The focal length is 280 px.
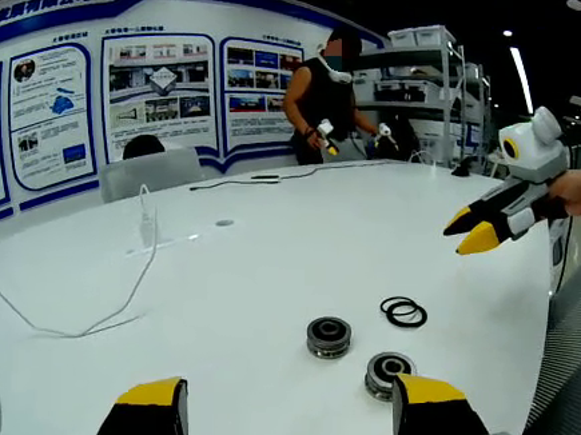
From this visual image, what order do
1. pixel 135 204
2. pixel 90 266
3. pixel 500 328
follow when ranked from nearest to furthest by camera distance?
1. pixel 500 328
2. pixel 90 266
3. pixel 135 204

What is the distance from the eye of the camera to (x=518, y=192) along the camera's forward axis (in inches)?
9.97

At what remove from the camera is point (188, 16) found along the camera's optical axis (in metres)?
1.82

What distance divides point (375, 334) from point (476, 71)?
3749 mm

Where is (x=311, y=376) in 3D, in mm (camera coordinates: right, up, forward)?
(19, -135, 213)

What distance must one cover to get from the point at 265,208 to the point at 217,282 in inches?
13.94

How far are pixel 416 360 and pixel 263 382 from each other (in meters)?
0.14

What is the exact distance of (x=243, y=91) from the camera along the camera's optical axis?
235.7 centimetres

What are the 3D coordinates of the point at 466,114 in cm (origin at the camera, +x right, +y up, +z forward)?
(209.0, 130.0, 275.3)

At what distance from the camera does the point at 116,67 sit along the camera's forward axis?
1.60 meters

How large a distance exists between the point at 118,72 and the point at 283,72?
1563 mm

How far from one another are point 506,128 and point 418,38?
8.548ft

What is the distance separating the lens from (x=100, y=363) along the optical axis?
0.21 metres

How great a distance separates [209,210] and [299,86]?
1101mm

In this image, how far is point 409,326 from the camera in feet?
0.87

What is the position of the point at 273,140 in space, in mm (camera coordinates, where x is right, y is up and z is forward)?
(-167, 758, 2708)

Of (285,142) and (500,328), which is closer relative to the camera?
(500,328)

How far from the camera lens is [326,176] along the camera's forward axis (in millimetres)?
1128

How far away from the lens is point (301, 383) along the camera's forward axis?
20.6 cm

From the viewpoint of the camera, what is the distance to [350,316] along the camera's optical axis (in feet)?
0.96

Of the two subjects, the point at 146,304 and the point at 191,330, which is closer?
the point at 191,330

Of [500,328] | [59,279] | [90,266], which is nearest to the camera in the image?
[500,328]

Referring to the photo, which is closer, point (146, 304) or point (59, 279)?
point (146, 304)
